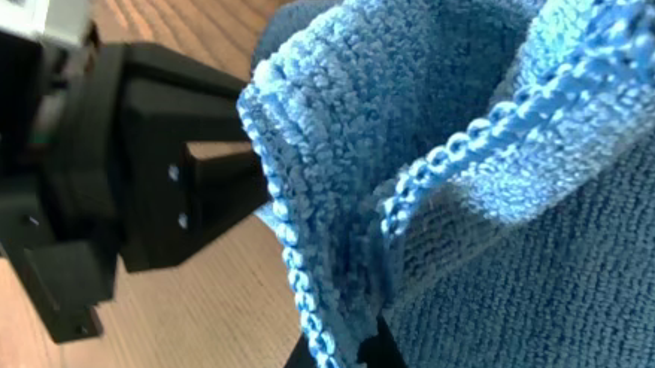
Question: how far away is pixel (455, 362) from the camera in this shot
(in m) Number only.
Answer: 0.142

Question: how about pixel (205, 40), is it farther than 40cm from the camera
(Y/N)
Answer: N.

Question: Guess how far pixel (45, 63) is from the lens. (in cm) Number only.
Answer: 14.1

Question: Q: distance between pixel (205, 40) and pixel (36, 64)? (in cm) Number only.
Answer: 14.6

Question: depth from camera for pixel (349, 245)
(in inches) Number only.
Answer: 3.5

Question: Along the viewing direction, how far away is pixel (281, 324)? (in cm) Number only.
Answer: 21.5

